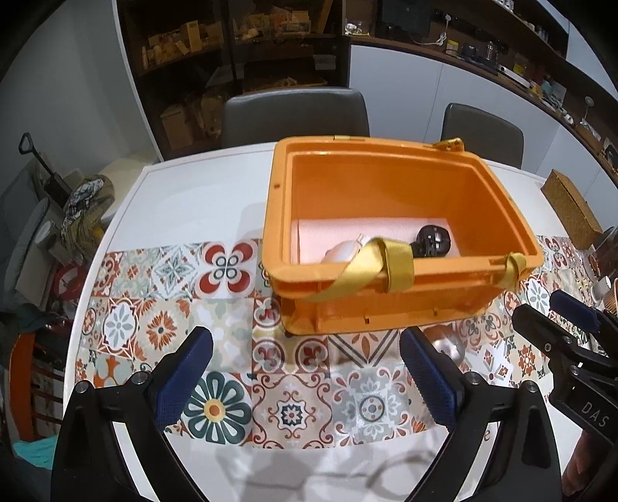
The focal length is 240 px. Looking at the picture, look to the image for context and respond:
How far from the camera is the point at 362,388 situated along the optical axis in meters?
0.24

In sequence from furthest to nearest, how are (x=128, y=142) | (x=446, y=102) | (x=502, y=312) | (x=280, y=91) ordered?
(x=128, y=142)
(x=446, y=102)
(x=280, y=91)
(x=502, y=312)

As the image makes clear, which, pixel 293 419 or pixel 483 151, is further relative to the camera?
pixel 483 151

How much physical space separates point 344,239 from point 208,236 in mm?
219

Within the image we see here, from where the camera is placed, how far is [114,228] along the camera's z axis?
0.40 meters

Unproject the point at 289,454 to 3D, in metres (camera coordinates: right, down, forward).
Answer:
(-0.019, 0.214, 0.202)

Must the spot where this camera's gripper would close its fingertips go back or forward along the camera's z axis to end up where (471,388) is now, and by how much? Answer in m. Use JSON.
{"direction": "back", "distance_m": 0.071}

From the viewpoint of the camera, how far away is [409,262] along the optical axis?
0.502 feet

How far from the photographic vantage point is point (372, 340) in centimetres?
27.4

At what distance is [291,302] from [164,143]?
1.09m

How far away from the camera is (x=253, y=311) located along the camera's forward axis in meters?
0.30

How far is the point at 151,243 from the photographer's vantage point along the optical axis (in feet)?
1.21

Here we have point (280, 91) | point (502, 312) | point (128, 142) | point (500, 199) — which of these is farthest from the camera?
point (128, 142)

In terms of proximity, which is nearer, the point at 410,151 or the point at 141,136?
the point at 410,151

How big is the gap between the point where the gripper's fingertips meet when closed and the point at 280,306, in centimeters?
17.6

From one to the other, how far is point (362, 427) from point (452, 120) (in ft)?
2.34

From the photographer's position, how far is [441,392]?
6.7cm

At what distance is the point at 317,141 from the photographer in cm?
25.7

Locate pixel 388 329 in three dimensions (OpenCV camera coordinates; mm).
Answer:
(104, 85, 280)

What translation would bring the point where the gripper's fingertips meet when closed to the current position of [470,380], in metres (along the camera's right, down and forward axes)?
(0.061, 0.008, -0.067)

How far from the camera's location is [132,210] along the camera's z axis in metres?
0.42

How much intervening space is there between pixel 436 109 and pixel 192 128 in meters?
1.12

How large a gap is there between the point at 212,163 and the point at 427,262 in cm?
51.1

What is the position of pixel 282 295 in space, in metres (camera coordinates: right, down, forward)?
(-0.019, 0.026, 0.183)

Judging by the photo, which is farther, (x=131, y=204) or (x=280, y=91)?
(x=280, y=91)

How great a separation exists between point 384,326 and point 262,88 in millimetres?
1019

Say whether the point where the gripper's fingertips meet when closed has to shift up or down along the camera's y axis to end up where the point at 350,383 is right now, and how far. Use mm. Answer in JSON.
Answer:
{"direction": "down", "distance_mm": 105}
